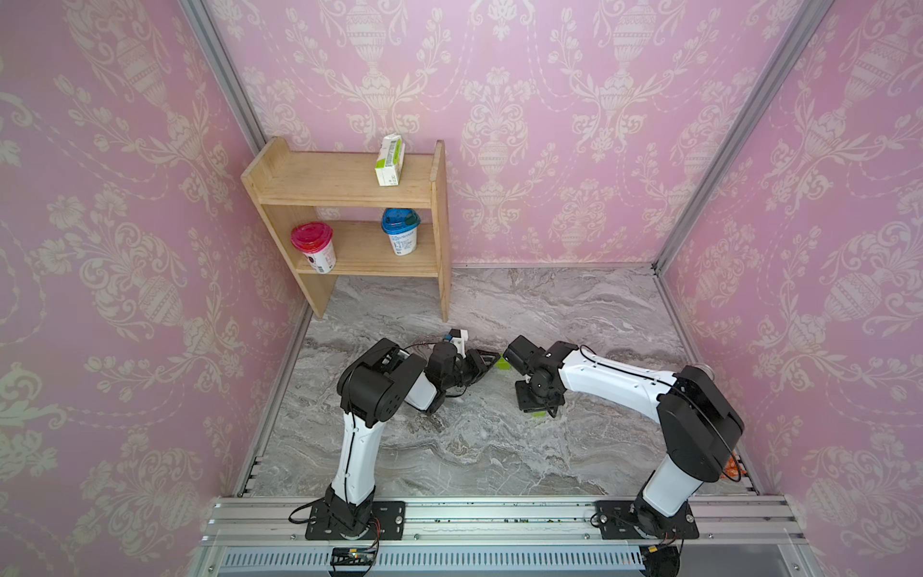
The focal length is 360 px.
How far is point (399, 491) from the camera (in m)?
0.79
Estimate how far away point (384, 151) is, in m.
0.80
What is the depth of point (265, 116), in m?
0.88
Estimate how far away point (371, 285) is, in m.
1.18
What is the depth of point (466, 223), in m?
1.12
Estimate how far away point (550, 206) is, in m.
1.07
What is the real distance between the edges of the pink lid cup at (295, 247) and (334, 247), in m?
0.09
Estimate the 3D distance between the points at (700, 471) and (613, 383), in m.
0.15
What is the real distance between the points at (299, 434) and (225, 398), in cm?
18.7
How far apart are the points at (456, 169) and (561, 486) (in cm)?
83.4
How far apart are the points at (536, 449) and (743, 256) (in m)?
0.71
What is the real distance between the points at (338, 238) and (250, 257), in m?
0.22
